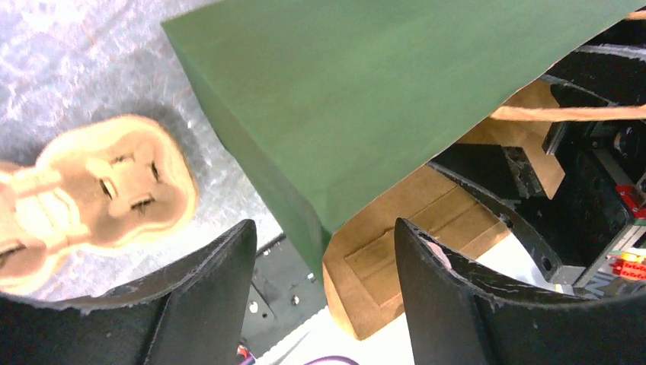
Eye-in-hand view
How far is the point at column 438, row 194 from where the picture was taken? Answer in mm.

approx. 229 millimeters

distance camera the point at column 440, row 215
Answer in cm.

approx. 21.9 centimeters

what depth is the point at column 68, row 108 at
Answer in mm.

approx. 304 millimeters

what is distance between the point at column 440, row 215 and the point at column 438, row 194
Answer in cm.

approx. 1.8 centimeters

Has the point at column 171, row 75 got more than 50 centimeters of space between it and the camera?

nope

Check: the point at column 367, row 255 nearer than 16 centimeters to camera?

nope

